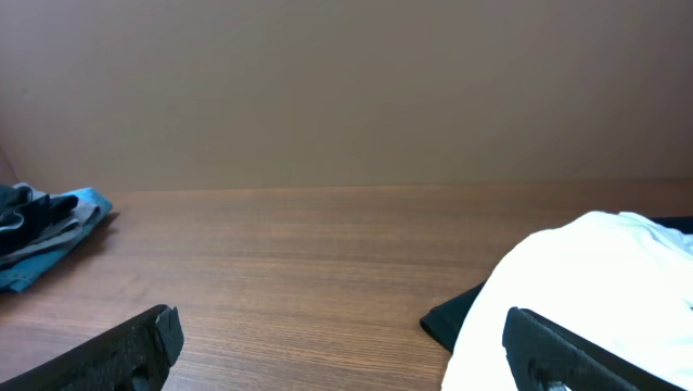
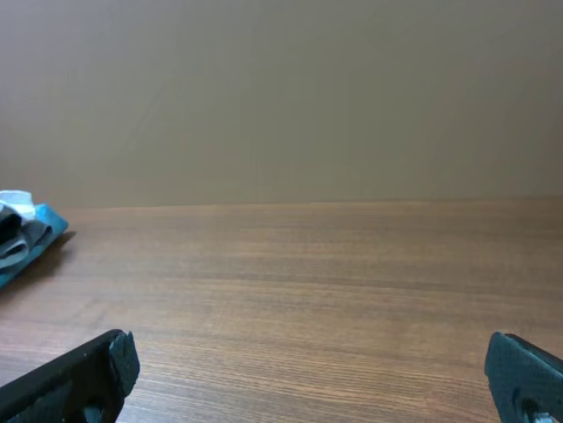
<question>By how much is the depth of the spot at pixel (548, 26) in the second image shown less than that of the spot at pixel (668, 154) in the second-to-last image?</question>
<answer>7.5cm</answer>
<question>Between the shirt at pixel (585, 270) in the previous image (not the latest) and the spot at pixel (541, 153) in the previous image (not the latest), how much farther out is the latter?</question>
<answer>~19.9cm</answer>
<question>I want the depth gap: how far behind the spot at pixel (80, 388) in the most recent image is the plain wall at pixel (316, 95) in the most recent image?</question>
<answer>~48.9cm</answer>
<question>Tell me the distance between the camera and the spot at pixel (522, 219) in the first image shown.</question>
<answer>~47.6cm</answer>
